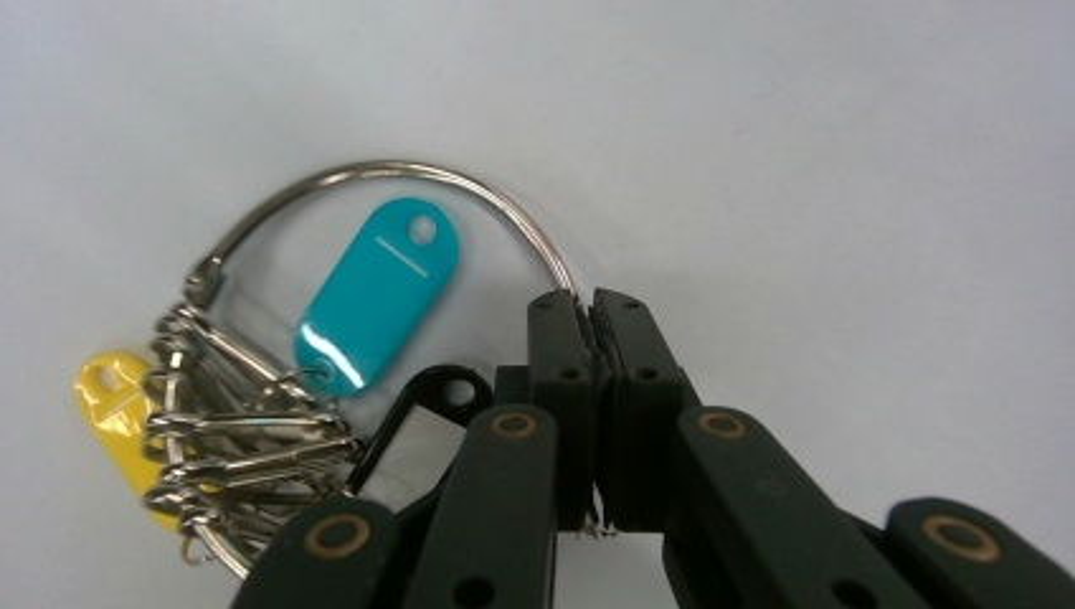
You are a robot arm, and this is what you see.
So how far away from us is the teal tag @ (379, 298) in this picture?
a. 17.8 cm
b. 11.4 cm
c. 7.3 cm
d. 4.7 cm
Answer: b
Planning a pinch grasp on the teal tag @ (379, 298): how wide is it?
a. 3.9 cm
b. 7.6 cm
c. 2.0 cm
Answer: c
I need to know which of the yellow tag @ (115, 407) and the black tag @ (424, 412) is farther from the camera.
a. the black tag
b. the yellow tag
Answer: b
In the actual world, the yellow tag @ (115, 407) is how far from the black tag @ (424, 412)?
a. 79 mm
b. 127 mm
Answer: a
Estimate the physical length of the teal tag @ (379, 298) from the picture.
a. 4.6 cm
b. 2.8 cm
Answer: a
